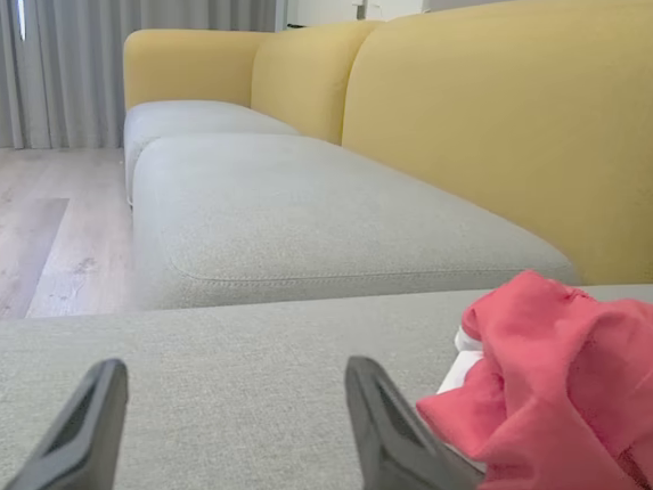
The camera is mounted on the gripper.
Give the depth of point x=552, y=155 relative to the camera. 0.919 meters
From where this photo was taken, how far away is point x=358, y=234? 0.738 meters
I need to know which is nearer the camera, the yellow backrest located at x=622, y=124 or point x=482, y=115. The yellow backrest located at x=622, y=124
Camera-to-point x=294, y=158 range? 1.176 meters
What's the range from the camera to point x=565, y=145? 0.896 meters
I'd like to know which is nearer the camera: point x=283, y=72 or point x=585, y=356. Point x=585, y=356
